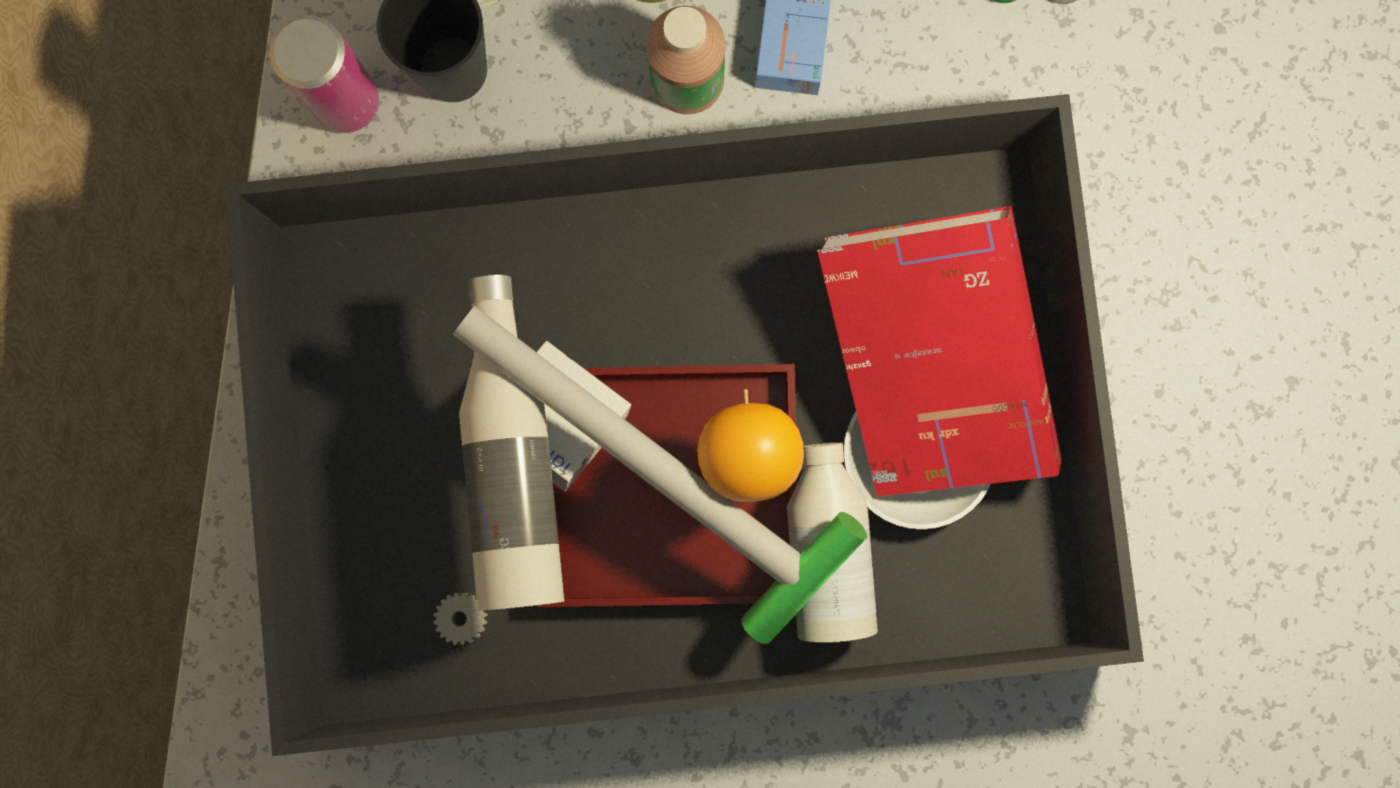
Check whether the distance from the camera to the bottle at (x=853, y=580) is below 200 cm. -> Yes.
What's the length of the vector from the cup at (x=436, y=44) to the spot at (x=1136, y=621)? -> 68 cm.
How long would a straight line from the hammer at (x=676, y=481) to the bottle at (x=853, y=580) be? -> 15 cm.
Find the depth of the hammer at (x=676, y=481). -> 117 cm.
If you stretched a string from the spot at (x=403, y=287) straight to the spot at (x=1094, y=111), how long would it be? -> 55 cm.
What's the depth to the spot at (x=403, y=287)? -> 131 cm.
